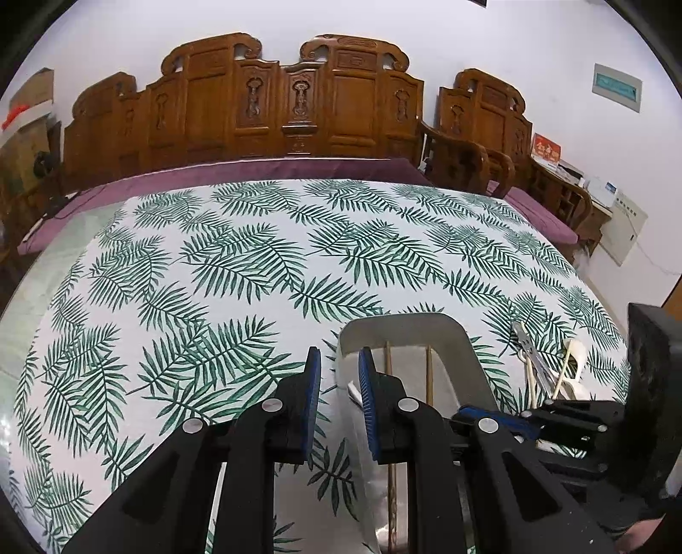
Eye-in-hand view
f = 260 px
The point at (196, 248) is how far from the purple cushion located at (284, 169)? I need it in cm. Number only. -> 71.2
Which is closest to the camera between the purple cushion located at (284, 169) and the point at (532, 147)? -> purple cushion located at (284, 169)
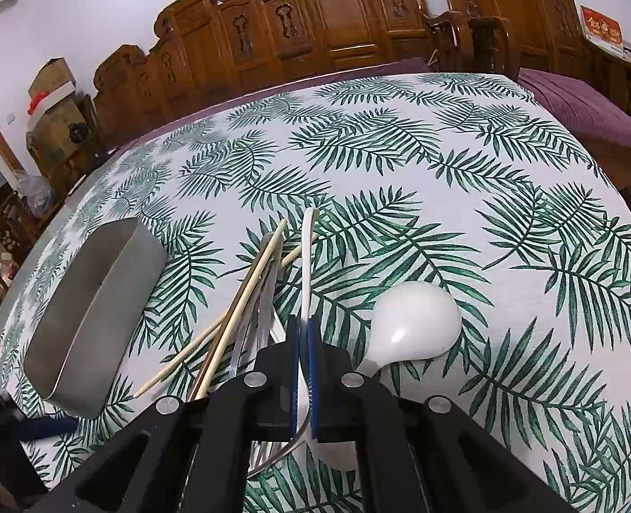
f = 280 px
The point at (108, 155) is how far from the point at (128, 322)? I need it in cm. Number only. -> 186.5
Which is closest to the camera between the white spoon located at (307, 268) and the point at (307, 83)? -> white spoon located at (307, 268)
